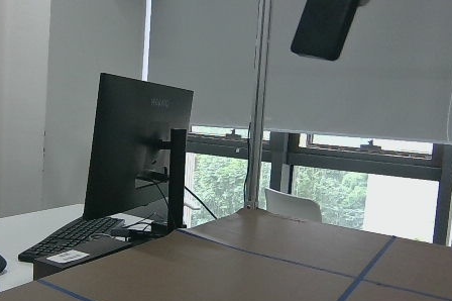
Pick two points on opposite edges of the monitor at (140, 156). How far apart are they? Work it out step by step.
Actual size ≈ 31.4 cm
Edges: (134, 208), (149, 82)
Size in the image = √((149 - 134)² + (208 - 82)²) = 127 px
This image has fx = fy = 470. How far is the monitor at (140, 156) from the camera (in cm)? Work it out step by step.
Depth = focal length × actual size / size in the image = 470 × 31.4 / 127 = 116.2 cm
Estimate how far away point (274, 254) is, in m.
0.943
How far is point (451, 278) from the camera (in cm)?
86.6
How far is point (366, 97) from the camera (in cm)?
237.2
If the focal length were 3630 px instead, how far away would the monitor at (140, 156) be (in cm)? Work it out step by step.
Depth = focal length × actual size / size in the image = 3630 × 31.4 / 127 = 897.5 cm
